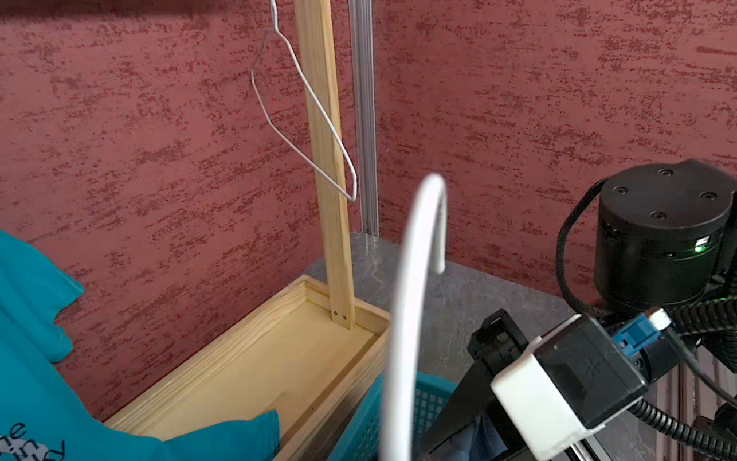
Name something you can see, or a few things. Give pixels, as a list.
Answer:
- white hanger (390,370)

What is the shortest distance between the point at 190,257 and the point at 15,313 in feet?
0.775

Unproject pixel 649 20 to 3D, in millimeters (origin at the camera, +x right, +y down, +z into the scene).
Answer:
(418, -291, 555)

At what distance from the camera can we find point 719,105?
1.766ft

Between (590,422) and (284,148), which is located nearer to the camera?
(590,422)

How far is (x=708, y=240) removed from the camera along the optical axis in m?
0.169

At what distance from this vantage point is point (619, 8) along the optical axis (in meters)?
0.572

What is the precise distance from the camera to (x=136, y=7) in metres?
0.505

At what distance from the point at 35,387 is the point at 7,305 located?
8.6 cm

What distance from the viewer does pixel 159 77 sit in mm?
544

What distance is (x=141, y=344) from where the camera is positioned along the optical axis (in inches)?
24.02

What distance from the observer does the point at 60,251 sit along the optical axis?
49.8 centimetres

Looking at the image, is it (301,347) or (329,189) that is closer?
(329,189)

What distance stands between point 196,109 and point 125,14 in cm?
12.6

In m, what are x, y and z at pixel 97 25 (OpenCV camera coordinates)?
(-0.297, -0.211, 0.479)

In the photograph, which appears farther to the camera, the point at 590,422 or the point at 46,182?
the point at 46,182

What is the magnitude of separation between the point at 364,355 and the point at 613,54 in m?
0.595

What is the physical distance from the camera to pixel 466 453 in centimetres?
19.7
